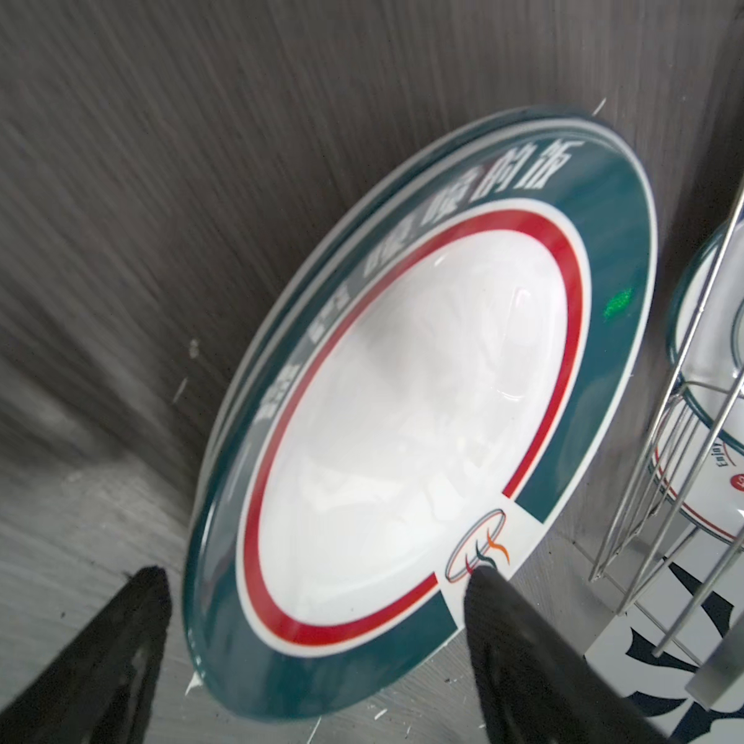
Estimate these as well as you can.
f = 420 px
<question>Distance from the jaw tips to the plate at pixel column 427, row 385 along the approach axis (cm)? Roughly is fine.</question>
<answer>About 6 centimetres.</answer>
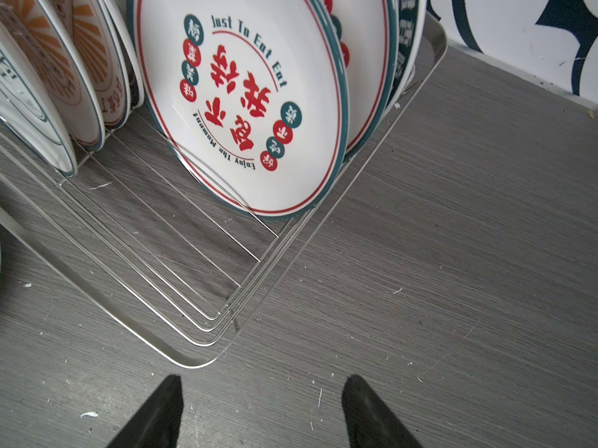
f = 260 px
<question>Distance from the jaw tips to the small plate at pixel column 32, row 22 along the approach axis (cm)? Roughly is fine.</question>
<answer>About 16 centimetres.</answer>
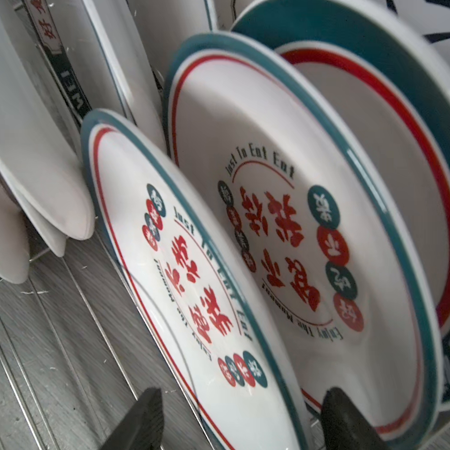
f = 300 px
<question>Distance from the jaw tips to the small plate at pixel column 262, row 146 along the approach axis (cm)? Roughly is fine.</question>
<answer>About 6 centimetres.</answer>
